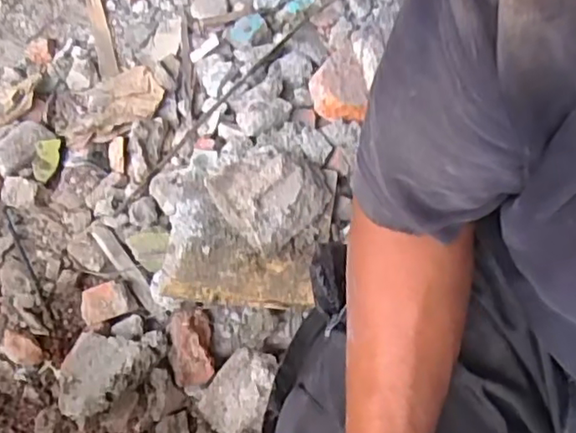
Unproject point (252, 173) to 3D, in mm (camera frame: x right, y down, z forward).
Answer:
(-47, -55, 782)

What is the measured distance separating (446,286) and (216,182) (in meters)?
0.458

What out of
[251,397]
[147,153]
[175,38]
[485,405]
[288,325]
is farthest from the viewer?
[175,38]

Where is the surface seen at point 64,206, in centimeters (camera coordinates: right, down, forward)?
(-31.7, -1.4, 83.8)

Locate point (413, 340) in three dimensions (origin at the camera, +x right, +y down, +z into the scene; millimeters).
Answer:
(72, 72, 357)

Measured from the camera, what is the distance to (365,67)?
901mm

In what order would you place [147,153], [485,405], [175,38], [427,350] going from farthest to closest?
1. [175,38]
2. [147,153]
3. [485,405]
4. [427,350]

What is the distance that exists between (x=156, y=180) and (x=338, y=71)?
0.303 metres

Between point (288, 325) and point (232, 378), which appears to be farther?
point (288, 325)

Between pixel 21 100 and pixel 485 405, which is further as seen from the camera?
pixel 21 100

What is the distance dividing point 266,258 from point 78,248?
26.2cm

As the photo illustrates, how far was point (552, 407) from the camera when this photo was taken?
1.447 feet

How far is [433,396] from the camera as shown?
354 millimetres

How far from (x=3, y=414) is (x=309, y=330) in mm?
469

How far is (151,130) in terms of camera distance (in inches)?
34.87

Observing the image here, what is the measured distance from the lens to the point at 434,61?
27.7cm

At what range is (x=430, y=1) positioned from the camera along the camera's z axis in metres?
0.263

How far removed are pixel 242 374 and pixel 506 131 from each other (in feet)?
1.696

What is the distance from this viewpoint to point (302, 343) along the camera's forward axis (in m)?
0.498

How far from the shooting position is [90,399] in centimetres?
68.2

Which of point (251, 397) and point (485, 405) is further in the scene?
point (251, 397)

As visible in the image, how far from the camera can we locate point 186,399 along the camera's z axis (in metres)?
0.755

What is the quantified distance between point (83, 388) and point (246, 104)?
447 mm
